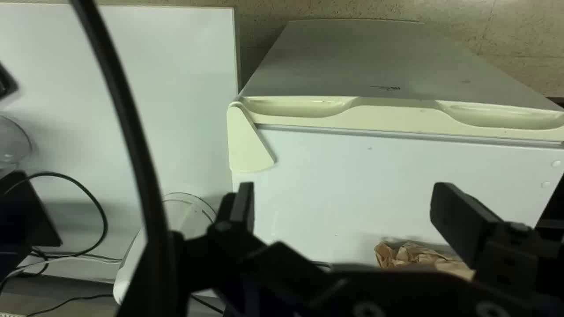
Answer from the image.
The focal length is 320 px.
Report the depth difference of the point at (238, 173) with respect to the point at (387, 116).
7.7cm
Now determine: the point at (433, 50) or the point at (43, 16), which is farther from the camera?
The point at (433, 50)
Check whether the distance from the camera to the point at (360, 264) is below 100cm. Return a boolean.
True
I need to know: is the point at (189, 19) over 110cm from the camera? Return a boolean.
False
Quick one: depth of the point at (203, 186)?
72.1cm
